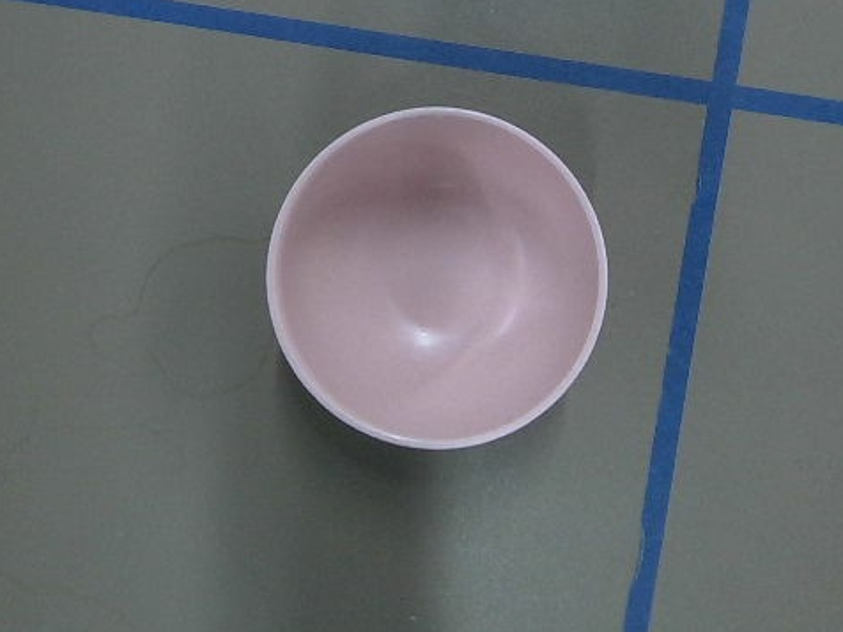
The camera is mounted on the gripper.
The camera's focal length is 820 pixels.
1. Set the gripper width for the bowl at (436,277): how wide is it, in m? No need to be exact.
0.12 m wide.
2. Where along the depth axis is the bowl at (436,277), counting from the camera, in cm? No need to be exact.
It's roughly 35 cm from the lens.
